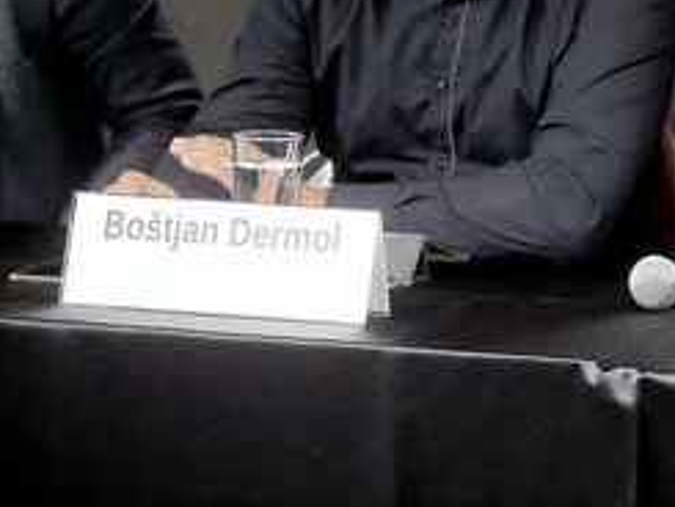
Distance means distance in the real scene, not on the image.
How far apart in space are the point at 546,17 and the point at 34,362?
1.16 metres

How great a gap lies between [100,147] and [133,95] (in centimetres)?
12

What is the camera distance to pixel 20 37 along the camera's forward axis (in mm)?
3296

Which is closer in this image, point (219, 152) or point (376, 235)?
point (376, 235)

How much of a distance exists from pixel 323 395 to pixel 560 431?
0.21 metres

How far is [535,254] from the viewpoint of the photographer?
2.65 m

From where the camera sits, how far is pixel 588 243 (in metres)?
2.73

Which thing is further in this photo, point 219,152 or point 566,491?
point 219,152

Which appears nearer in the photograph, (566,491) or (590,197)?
(566,491)

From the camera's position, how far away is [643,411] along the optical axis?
6.21 feet

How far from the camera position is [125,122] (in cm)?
340

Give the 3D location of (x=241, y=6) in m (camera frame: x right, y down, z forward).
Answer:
(-0.17, -0.43, 3.92)

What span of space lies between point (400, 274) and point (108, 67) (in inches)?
48.2

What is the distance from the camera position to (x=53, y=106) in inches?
131

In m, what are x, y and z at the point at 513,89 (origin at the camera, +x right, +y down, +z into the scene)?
(0.23, -0.22, 2.97)

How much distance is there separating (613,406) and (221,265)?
391mm

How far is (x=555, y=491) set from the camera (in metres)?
1.91

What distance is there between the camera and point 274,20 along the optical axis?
310 centimetres

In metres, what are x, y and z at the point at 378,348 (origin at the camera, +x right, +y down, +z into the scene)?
(0.04, 0.08, 1.95)

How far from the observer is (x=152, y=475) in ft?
6.58

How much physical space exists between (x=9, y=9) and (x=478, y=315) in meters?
1.37
